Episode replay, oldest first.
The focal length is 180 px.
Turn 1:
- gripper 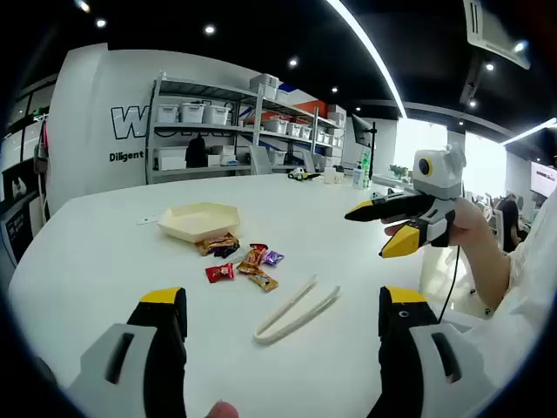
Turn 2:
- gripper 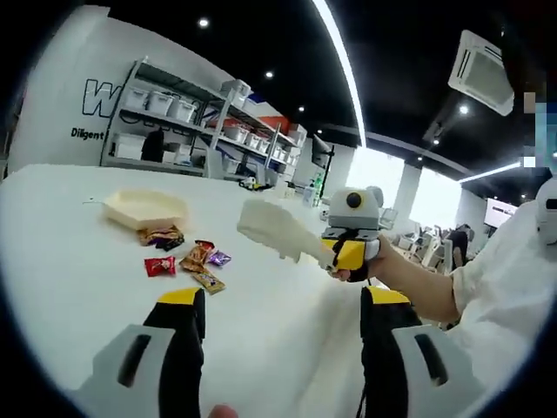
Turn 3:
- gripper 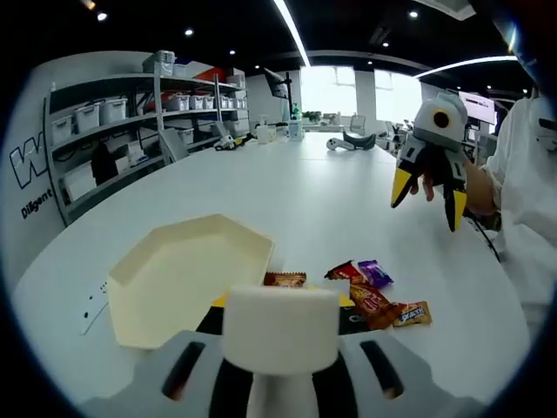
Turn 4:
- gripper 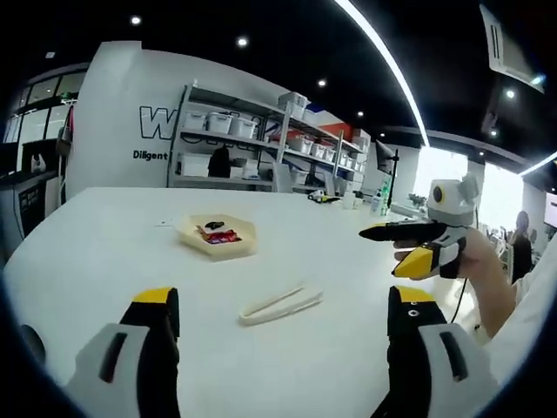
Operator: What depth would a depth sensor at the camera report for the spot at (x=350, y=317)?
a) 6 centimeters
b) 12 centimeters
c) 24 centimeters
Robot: c
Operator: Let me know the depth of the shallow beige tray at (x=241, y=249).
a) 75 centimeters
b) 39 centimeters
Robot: b
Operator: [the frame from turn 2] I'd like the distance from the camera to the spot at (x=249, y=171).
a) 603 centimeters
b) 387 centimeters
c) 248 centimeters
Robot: b
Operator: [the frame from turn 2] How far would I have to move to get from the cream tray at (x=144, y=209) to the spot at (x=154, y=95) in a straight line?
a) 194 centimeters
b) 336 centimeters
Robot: a
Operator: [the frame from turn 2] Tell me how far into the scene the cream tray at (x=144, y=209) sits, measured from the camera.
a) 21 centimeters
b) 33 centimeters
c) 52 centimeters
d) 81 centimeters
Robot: b
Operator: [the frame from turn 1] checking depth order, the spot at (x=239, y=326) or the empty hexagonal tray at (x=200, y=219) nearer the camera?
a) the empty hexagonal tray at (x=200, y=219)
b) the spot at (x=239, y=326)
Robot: b
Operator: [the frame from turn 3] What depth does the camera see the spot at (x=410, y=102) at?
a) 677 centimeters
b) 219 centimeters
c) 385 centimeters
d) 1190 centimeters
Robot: c
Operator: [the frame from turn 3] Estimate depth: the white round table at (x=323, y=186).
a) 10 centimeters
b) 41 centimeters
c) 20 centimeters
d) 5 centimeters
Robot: b
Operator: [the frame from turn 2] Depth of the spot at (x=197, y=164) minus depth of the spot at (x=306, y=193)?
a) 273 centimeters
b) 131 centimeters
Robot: b
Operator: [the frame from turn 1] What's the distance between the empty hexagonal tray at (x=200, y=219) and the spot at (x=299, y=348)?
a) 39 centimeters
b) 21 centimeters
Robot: a
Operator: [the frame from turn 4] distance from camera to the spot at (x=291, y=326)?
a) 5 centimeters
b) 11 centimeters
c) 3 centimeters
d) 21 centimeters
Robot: d
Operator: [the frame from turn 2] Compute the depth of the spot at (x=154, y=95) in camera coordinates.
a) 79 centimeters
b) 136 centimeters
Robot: b
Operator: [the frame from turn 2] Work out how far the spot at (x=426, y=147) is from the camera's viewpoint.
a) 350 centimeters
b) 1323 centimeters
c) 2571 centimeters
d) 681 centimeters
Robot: a
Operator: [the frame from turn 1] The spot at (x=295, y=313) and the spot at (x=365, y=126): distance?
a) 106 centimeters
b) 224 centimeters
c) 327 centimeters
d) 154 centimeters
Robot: b
